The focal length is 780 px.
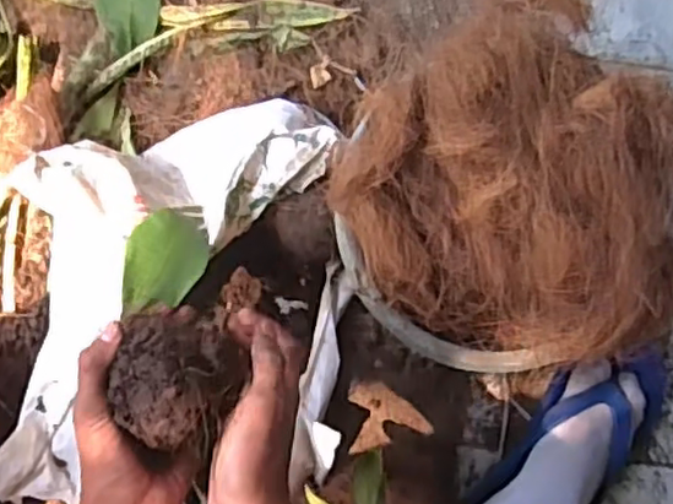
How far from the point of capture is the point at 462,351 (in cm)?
59.6

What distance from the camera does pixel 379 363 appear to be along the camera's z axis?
74.8 cm

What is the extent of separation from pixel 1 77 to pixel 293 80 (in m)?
0.270

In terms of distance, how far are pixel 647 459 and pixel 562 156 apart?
0.391 m

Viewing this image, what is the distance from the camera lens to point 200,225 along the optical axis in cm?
66.6

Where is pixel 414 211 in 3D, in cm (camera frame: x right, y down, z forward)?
(5.9, -3.1, 59.6)

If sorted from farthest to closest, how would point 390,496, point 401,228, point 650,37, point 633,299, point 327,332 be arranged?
point 650,37, point 327,332, point 390,496, point 401,228, point 633,299

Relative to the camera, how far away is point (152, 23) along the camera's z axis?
2.504 feet

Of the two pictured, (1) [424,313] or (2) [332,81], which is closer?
(1) [424,313]

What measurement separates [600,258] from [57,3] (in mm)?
561

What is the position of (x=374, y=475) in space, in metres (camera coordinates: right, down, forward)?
(0.026, 0.155, 0.539)

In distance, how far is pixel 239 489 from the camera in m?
0.419

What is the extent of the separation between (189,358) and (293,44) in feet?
1.294

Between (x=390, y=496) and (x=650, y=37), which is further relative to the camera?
(x=650, y=37)

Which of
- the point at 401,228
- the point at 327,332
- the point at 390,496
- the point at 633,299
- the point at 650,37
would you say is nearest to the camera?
the point at 633,299

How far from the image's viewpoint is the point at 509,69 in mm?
539

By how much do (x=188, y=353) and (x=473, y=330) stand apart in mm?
229

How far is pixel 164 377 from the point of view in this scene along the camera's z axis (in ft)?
1.528

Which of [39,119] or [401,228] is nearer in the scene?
[401,228]

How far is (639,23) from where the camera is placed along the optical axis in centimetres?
81.7

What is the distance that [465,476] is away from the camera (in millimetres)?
737

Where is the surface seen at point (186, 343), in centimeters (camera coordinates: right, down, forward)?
(-9.5, 5.8, 49.3)

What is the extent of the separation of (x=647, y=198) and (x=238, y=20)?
432 millimetres
